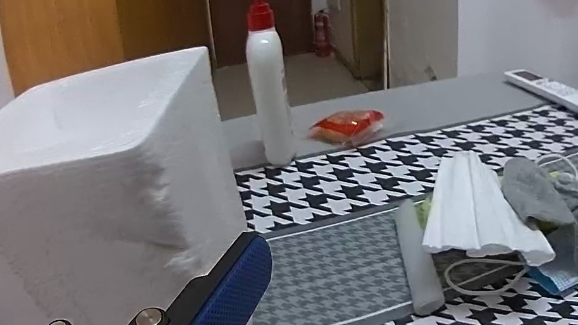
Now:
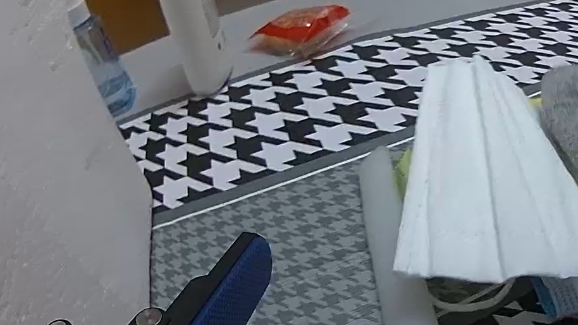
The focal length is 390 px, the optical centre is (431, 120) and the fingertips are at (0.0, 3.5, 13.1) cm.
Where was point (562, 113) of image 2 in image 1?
[510, 188]
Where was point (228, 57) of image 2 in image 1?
[295, 141]
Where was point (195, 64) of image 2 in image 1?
[277, 143]
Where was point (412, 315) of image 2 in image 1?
[428, 285]
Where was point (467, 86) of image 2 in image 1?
[465, 169]
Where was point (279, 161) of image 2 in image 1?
[341, 209]
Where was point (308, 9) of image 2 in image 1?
[354, 111]
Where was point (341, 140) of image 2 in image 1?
[382, 199]
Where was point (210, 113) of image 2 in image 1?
[284, 178]
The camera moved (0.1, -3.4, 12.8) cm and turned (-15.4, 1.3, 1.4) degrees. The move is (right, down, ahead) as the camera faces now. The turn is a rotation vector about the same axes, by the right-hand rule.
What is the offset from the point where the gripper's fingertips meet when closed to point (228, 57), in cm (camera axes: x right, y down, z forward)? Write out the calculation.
Match in image 1: (295, 141)
Lens distortion: too large to triangulate
Estimated depth ~ 28.9 cm
Right of the camera ~ -16.8 cm
Down from the camera ~ -5.3 cm
From the fingertips = (right, down, depth) - fingertips = (-16.8, -5.3, 28.9) - (0.0, 3.5, 13.1) = (-16.8, -8.8, 15.8) cm
Is that point where the fingertips would close? no
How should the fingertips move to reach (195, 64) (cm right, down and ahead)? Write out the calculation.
Match in image 1: (277, 143)
Lens distortion: too large to triangulate
Estimated depth ~ 25.2 cm
Right of the camera ~ -17.7 cm
Down from the camera ~ -4.2 cm
From the fingertips = (right, down, depth) - fingertips = (-17.7, -4.2, 25.2) - (0.0, 3.5, 13.1) = (-17.7, -7.7, 12.1) cm
Is that point where the fingertips would close? no
